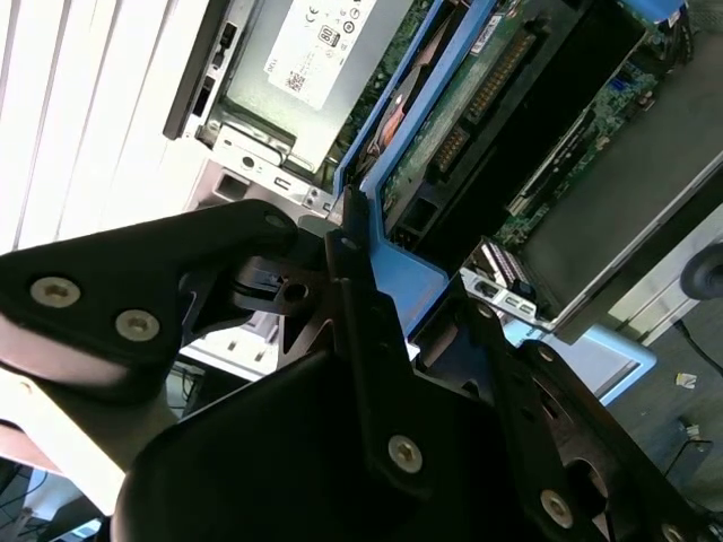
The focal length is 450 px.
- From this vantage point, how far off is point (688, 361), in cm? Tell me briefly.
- Measured from the camera, point (688, 361) is 175.0 cm away.
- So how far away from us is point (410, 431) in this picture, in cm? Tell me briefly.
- Point (410, 431) sits 7.1 cm from the camera.
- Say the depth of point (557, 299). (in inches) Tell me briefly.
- Point (557, 299) sits 15.3 in from the camera.
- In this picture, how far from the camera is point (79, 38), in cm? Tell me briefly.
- The distance from the camera to point (79, 38) is 41.1 cm.
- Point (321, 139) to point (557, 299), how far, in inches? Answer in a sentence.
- Measured point to point, point (321, 139) and point (557, 299) are 9.6 in apart.
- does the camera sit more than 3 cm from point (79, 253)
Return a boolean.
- True
